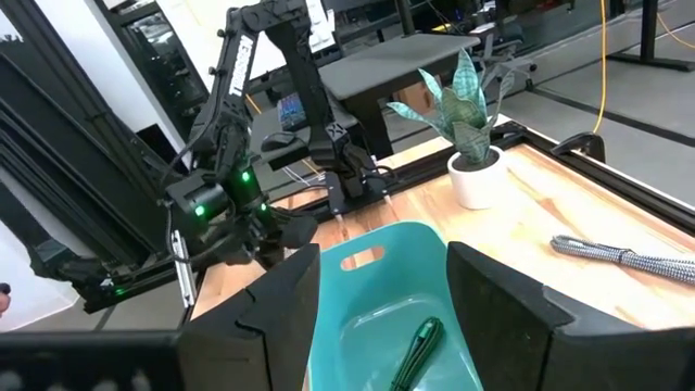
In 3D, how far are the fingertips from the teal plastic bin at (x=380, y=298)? 393 millimetres
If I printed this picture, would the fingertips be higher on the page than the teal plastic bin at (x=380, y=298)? yes
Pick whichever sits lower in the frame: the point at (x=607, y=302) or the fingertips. the point at (x=607, y=302)
